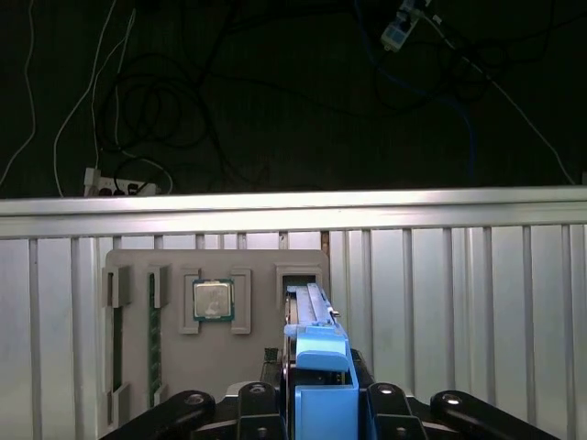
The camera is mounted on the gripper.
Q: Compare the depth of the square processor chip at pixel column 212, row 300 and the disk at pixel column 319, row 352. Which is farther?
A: The square processor chip.
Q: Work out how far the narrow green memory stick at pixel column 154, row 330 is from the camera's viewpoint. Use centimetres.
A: 32.4 cm.
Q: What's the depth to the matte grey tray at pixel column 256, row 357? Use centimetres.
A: 33.8 cm.
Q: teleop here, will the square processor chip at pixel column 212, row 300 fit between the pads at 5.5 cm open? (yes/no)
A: Yes.
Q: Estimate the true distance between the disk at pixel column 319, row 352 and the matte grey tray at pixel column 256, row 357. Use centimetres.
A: 22.8 cm.
